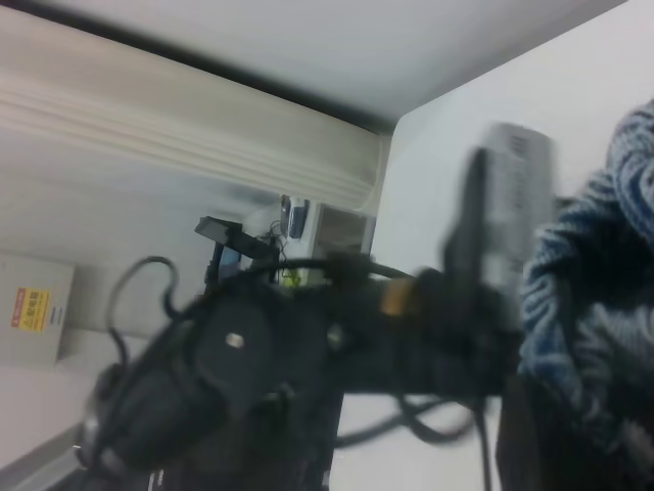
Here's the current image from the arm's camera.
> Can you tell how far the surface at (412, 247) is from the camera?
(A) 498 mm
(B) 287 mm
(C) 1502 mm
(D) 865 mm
(D) 865 mm
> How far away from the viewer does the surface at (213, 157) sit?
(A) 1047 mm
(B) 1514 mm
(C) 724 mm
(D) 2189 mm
(A) 1047 mm
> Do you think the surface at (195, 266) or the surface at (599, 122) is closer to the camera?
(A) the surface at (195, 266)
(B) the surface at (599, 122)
(B) the surface at (599, 122)
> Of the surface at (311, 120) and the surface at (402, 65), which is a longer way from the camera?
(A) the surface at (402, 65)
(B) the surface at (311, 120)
(B) the surface at (311, 120)
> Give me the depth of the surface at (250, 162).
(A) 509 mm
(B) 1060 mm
(B) 1060 mm
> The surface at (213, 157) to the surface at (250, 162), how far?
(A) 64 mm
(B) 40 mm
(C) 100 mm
(A) 64 mm
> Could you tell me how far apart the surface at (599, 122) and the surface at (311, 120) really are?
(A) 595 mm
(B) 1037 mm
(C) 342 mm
(A) 595 mm
